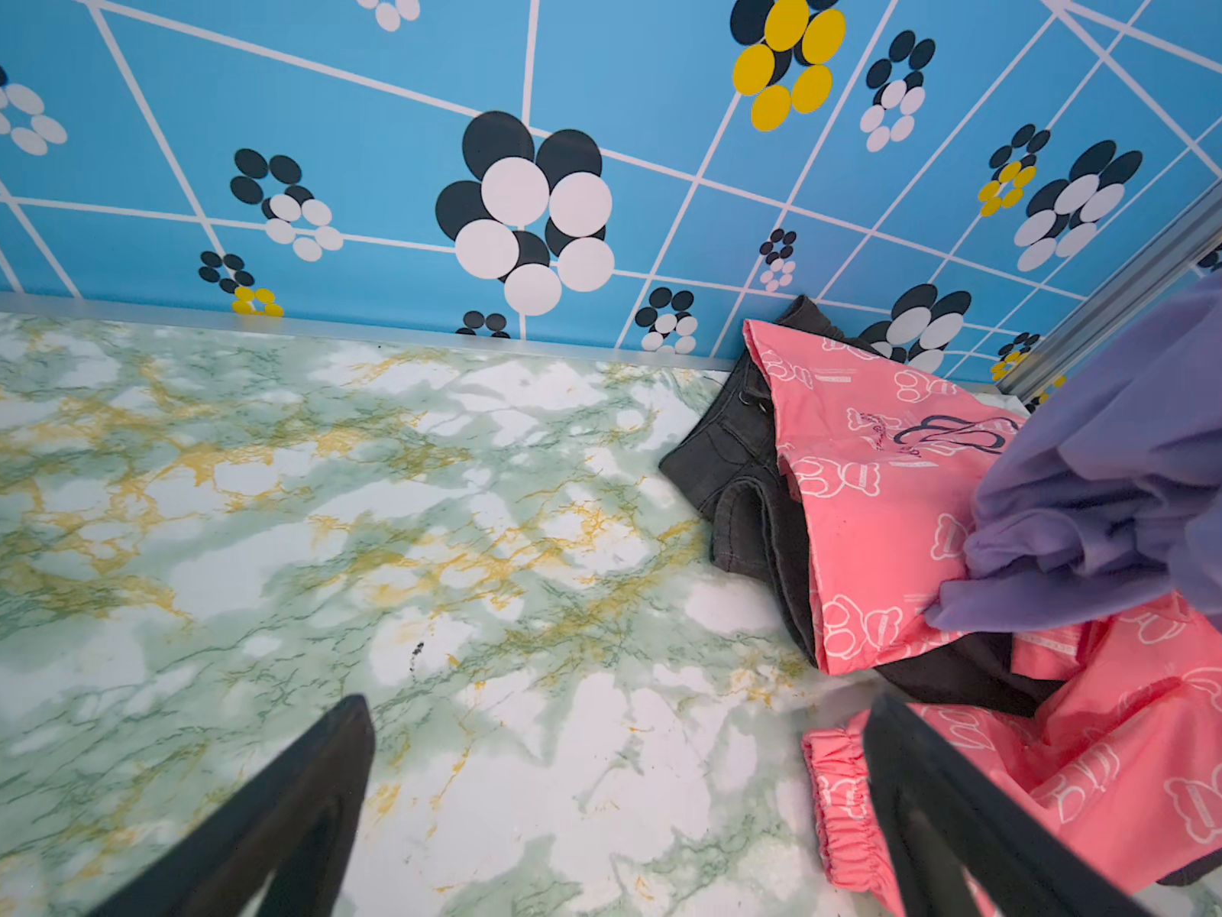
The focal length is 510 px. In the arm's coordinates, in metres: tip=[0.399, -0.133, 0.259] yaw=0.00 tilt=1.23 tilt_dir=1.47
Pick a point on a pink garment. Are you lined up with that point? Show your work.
Pink garment: at (1136, 766)
Where the gripper would land if lowered straight down: (472, 866)
Error right in the picture ≈ 0.381 m
Error up in the picture ≈ 0.042 m
Picture right, in the arm's axes = (cos(yaw), sin(yaw)) = (cos(0.00), sin(0.00)) = (1.000, 0.000)
Picture up, in the arm's axes = (-sin(yaw), cos(yaw)) = (0.000, 1.000)
Move = error right * picture right + error up * picture up = 0.381 * (1.000, 0.000) + 0.042 * (0.000, 1.000) = (0.381, 0.042) m
Goal = tip + move = (0.399, -0.133) + (0.381, 0.042) = (0.780, -0.091) m
Distance to move = sqrt(0.381^2 + 0.042^2) = 0.383 m
Lined up (within 0.02 m)? 0.383 >= 0.02, so no
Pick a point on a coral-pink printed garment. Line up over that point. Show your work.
Coral-pink printed garment: at (902, 482)
Where the gripper would land if lowered straight down: (472, 866)
Error right in the picture ≈ 0.269 m
Error up in the picture ≈ 0.206 m
Picture right, in the arm's axes = (cos(yaw), sin(yaw)) = (cos(0.00), sin(0.00)) = (1.000, 0.000)
Picture up, in the arm's axes = (-sin(yaw), cos(yaw)) = (0.000, 1.000)
Move = error right * picture right + error up * picture up = 0.269 * (1.000, 0.000) + 0.206 * (0.000, 1.000) = (0.269, 0.206) m
Goal = tip + move = (0.399, -0.133) + (0.269, 0.206) = (0.668, 0.073) m
Distance to move = sqrt(0.269^2 + 0.206^2) = 0.339 m
Lined up before moving (within 0.02 m)? 0.339 >= 0.02, so no
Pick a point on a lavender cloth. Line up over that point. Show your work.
Lavender cloth: at (1152, 488)
Where the gripper would land if lowered straight down: (472, 866)
Error right in the picture ≈ 0.294 m
Error up in the picture ≈ 0.127 m
Picture right, in the arm's axes = (cos(yaw), sin(yaw)) = (cos(0.00), sin(0.00)) = (1.000, 0.000)
Picture up, in the arm's axes = (-sin(yaw), cos(yaw)) = (0.000, 1.000)
Move = error right * picture right + error up * picture up = 0.294 * (1.000, 0.000) + 0.127 * (0.000, 1.000) = (0.294, 0.127) m
Goal = tip + move = (0.399, -0.133) + (0.294, 0.127) = (0.693, -0.006) m
Distance to move = sqrt(0.294^2 + 0.127^2) = 0.320 m
Lined up before moving (within 0.02 m)? 0.320 >= 0.02, so no
